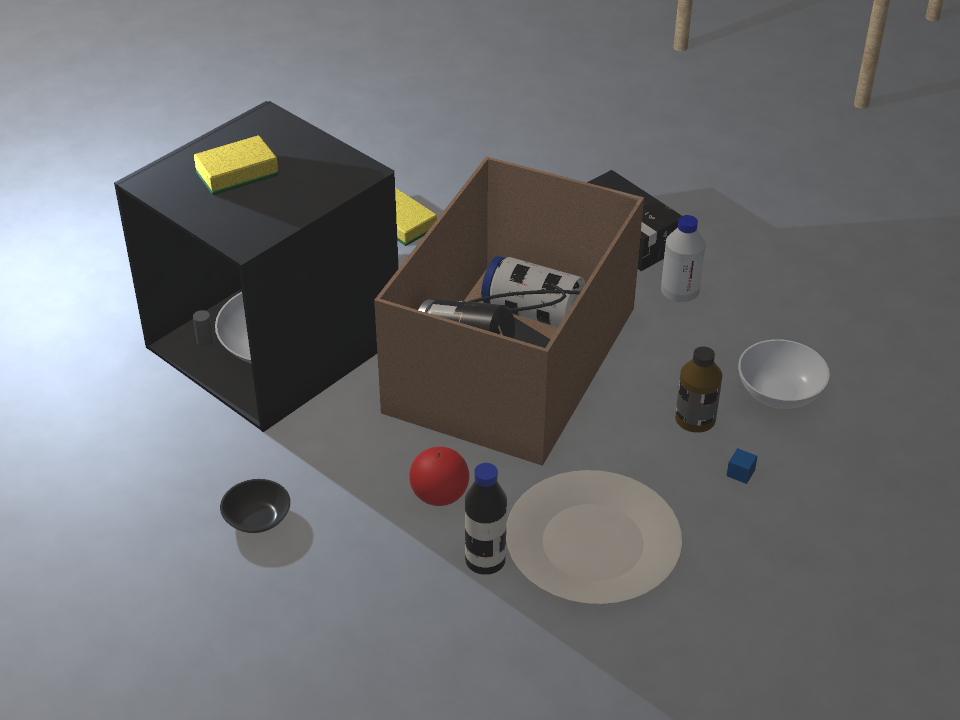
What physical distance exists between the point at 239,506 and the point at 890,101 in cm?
151.8

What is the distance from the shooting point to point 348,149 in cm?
224.8

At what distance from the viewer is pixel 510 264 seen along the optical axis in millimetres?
2411

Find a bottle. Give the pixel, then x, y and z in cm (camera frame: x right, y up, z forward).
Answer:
(683,261), at (32.0, 15.5, 242.6)

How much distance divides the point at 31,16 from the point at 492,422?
154.0cm

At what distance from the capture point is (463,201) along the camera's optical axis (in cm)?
234.6

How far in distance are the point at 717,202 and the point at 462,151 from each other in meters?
0.47

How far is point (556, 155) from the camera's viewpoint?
278.3 centimetres

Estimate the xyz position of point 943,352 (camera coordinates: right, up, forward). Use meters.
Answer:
(0.719, 0.012, 2.394)

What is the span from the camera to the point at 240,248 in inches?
81.75

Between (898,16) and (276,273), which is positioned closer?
(276,273)

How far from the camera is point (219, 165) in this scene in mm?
2164

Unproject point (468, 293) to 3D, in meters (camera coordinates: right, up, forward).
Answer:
(-0.019, 0.107, 2.489)

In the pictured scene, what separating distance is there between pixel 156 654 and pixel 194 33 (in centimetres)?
153.4

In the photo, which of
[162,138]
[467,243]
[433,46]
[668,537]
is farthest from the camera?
[433,46]

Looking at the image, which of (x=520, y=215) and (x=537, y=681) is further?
(x=520, y=215)

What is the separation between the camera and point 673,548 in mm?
2077

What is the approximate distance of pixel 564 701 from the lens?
1915mm
